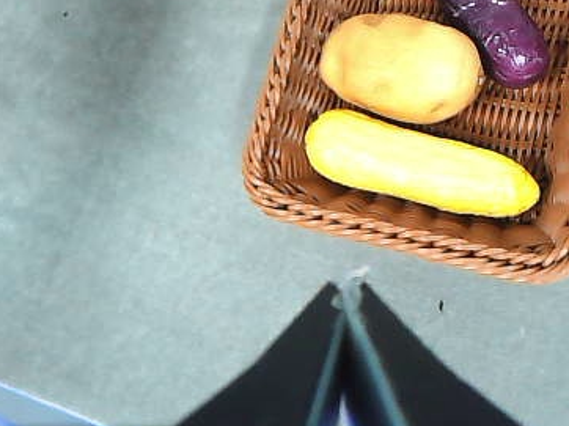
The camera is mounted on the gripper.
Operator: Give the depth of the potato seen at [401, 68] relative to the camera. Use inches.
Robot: Somewhere near 14.4 inches.
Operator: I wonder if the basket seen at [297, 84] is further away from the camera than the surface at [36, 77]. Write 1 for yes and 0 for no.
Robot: 0
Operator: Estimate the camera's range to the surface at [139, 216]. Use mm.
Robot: Somewhere near 482 millimeters.
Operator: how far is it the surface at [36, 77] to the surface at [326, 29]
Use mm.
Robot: Around 233 millimeters, point to point.
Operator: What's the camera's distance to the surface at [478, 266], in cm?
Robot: Its depth is about 34.3 centimeters.
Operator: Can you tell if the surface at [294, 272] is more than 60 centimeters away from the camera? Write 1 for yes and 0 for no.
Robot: 0
